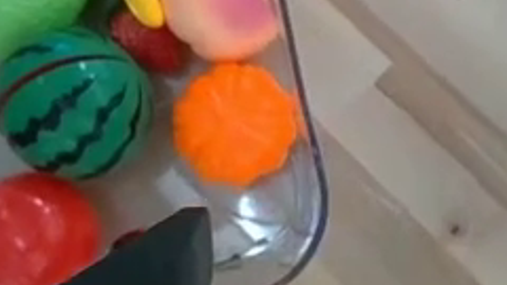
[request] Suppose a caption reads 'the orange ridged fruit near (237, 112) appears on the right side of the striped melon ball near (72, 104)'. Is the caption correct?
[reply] Yes
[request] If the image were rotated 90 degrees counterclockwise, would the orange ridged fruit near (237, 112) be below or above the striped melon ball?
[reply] Above
